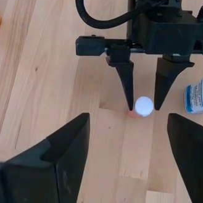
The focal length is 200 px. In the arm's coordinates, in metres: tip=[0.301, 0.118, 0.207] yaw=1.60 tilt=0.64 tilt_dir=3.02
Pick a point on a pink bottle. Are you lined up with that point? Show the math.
Pink bottle: at (142, 106)
Where the gripper would land, going straight down: (99, 137)
Offset right in the image ≈ 0.055 m
Offset up in the image ≈ 0.038 m
Image right, in the arm's axes = (cos(yaw), sin(yaw)) = (cos(1.60), sin(1.60)) = (-0.029, 1.000)
Image up, in the arm's axes = (-sin(yaw), cos(yaw)) = (-1.000, -0.029)
Move = offset right * image right + offset up * image up = 0.055 * (-0.029, 1.000) + 0.038 * (-1.000, -0.029) = (-0.040, 0.054) m
Goal = tip + move = (0.301, 0.118) + (-0.040, 0.054) = (0.261, 0.172) m
Length of the move = sqrt((-0.040)^2 + 0.054^2) = 0.067 m
Lined up (within 0.02 m)? 0.067 >= 0.02, so no
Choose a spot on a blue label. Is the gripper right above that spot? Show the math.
Blue label: at (195, 98)
Where the gripper would land, going straight down: (99, 137)
Offset right in the image ≈ 0.147 m
Offset up in the image ≈ 0.059 m
Image right, in the arm's axes = (cos(yaw), sin(yaw)) = (cos(1.60), sin(1.60)) = (-0.029, 1.000)
Image up, in the arm's axes = (-sin(yaw), cos(yaw)) = (-1.000, -0.029)
Move = offset right * image right + offset up * image up = 0.147 * (-0.029, 1.000) + 0.059 * (-1.000, -0.029) = (-0.063, 0.145) m
Goal = tip + move = (0.301, 0.118) + (-0.063, 0.145) = (0.238, 0.263) m
Length of the move = sqrt((-0.063)^2 + 0.145^2) = 0.158 m
Lined up (within 0.02 m)? 0.158 >= 0.02, so no
